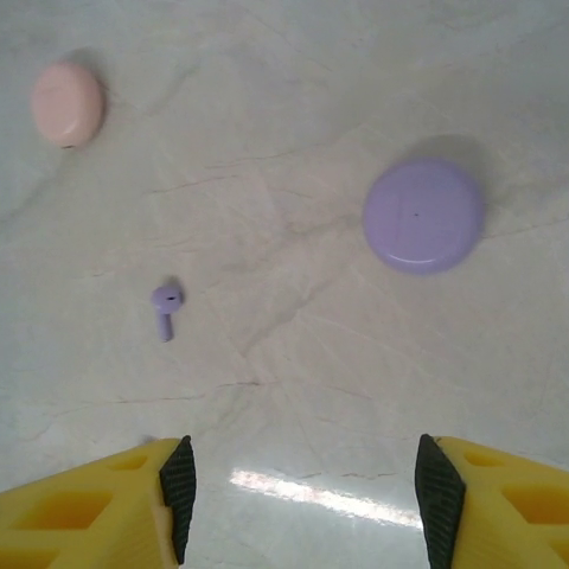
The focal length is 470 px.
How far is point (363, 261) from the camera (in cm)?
22.0
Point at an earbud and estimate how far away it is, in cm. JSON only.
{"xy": [166, 305], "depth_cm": 25.9}
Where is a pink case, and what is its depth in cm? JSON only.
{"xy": [68, 104], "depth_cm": 27.0}
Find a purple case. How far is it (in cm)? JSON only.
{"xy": [423, 216], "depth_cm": 18.8}
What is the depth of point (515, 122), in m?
0.190
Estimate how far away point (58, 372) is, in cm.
31.0
